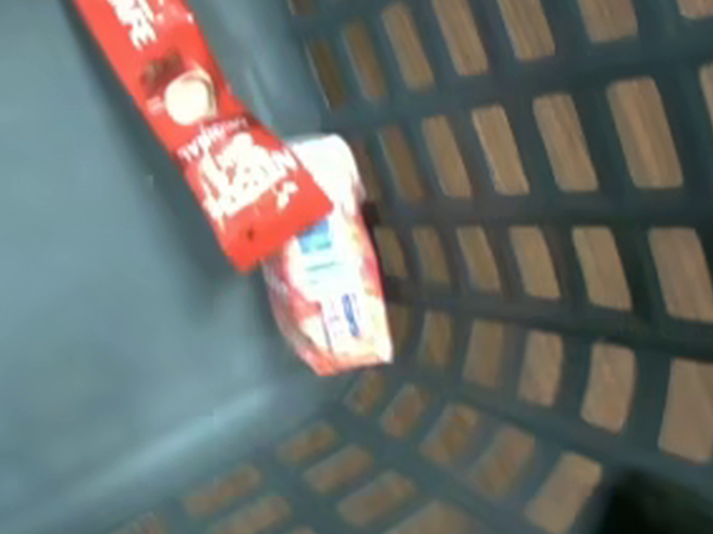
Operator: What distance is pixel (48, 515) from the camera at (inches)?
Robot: 10.7 in
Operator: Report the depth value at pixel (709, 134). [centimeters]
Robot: 17.8 cm
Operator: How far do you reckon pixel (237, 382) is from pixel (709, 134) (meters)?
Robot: 0.181 m
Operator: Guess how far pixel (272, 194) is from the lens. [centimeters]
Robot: 26.0 cm
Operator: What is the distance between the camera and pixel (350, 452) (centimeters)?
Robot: 26.7 cm
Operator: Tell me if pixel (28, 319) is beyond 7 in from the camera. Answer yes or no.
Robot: yes
